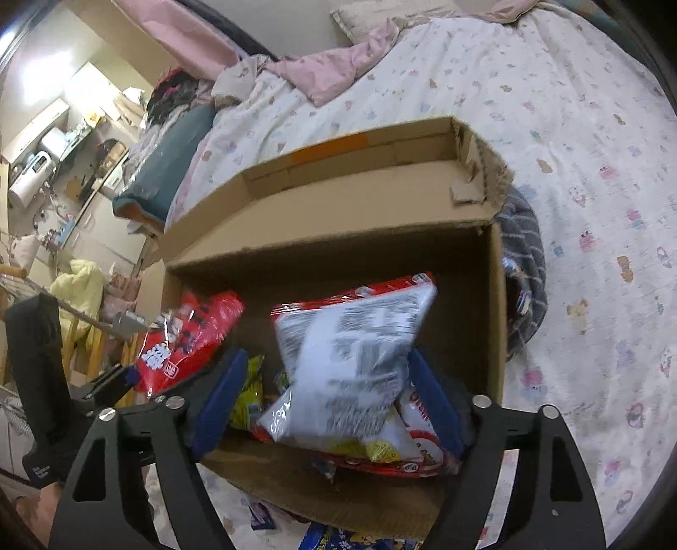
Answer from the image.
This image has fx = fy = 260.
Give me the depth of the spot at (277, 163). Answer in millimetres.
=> The depth is 316 mm.
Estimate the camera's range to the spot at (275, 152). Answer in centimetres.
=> Depth: 47.2 cm.
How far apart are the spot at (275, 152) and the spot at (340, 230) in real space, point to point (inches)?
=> I get 16.3 in.
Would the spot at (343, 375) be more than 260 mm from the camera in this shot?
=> Nope.
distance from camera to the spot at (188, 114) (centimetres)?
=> About 56.8 cm from the camera.
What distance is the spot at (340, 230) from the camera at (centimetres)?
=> It's about 14.8 cm away.
